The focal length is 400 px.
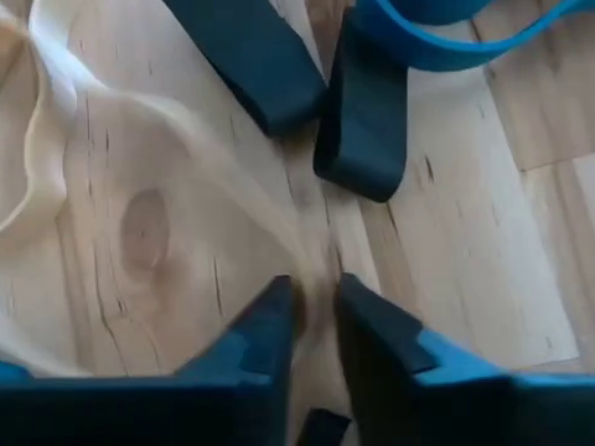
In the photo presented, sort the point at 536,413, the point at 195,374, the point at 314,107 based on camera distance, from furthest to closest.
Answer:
the point at 314,107 > the point at 195,374 > the point at 536,413

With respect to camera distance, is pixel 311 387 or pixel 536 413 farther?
pixel 311 387

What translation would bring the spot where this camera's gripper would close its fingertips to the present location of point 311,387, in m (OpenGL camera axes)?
(-0.002, -0.026, 0.000)

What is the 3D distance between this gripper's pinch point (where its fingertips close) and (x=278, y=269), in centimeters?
1.4

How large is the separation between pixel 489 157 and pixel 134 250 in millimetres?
107

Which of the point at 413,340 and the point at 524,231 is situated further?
the point at 524,231

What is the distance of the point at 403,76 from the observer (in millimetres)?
107

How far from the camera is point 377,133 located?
0.10m

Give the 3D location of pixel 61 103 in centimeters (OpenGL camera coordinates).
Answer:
(-7.8, 4.0, -12.9)

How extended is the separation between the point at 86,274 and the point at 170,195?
3.7cm

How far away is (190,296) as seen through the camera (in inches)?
4.63

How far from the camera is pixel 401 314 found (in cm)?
8.1

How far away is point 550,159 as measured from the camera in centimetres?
11.1

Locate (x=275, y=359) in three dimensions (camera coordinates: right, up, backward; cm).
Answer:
(-0.3, -2.1, -6.2)

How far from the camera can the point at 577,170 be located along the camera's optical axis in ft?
0.36

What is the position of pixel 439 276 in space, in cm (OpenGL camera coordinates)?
(3.8, -1.5, -11.0)

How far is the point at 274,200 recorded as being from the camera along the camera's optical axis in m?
0.12

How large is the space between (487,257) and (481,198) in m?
0.02

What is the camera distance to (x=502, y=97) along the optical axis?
115 mm

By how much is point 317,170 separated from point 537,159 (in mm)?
60

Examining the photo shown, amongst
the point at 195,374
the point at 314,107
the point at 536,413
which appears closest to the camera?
the point at 536,413

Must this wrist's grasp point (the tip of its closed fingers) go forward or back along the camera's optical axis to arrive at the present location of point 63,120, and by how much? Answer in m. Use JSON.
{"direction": "forward", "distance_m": 0.020}

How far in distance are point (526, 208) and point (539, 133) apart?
0.071ft

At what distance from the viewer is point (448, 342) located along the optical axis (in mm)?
69

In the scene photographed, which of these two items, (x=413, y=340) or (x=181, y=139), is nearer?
(x=413, y=340)

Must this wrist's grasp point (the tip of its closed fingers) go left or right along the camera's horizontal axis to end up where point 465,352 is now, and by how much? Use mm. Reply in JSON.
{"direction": "right", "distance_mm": 21}

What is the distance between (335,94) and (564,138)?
63 millimetres
